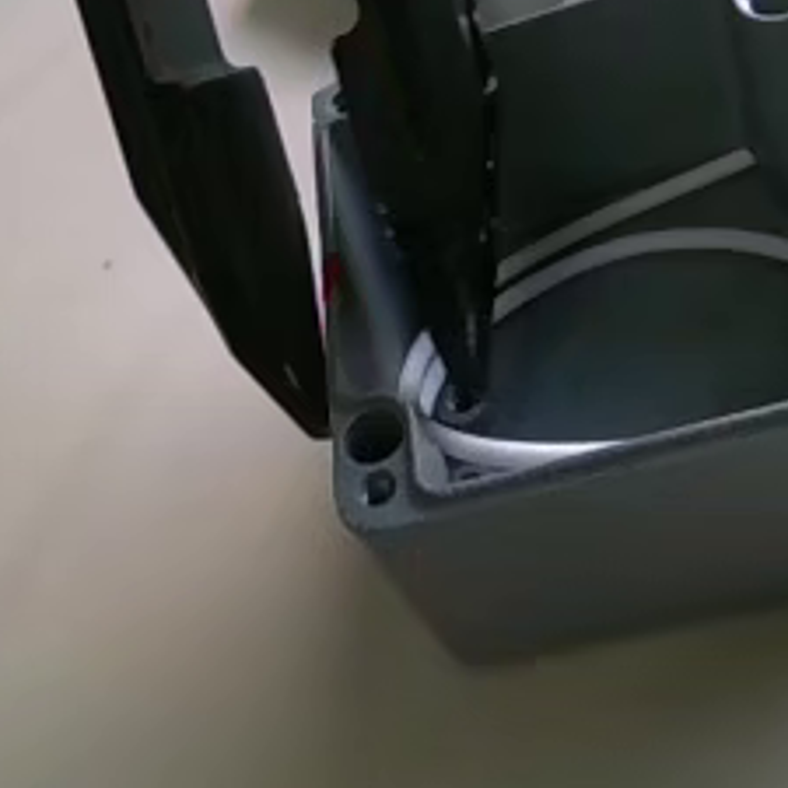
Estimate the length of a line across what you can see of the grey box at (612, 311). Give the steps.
True span ≈ 8.9 cm
Edge pixels: (540, 15), (687, 618)
Apparent span = sqrt((687 - 540)^2 + (618 - 15)^2) = 621 px
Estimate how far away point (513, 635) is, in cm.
18.3
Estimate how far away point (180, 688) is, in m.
0.21
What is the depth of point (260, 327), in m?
0.19
